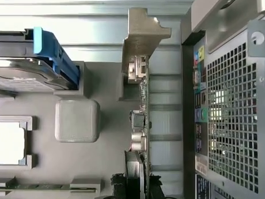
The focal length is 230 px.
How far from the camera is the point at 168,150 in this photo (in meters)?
0.295

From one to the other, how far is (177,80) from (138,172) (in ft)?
0.606

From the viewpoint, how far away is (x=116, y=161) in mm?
283

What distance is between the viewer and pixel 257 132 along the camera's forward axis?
0.158 m

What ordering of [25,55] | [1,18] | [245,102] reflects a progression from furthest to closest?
1. [1,18]
2. [245,102]
3. [25,55]

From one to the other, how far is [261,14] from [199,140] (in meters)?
0.153

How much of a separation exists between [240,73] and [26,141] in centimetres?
24.4

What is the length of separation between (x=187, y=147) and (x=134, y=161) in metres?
0.149

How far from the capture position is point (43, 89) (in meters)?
0.246

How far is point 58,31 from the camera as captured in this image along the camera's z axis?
0.991 ft

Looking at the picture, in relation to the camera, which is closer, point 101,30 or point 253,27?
point 253,27

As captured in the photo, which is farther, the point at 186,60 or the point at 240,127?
the point at 186,60

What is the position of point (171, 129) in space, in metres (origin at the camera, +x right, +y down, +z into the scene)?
(0.051, 0.040, 0.298)

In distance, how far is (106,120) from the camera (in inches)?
11.31

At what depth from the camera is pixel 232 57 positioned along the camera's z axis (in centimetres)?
19.7

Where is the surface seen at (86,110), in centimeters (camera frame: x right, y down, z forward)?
(-3.0, 0.7, 14.9)

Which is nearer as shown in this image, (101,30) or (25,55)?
(25,55)

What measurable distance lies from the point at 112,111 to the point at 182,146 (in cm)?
9.9

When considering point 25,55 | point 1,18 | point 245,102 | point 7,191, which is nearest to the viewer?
point 25,55

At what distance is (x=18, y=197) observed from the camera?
269 millimetres

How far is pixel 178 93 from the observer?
30.3cm

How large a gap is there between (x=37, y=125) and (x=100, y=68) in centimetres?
10.8

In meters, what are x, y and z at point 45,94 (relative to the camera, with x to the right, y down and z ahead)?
(-0.110, -0.006, 0.284)
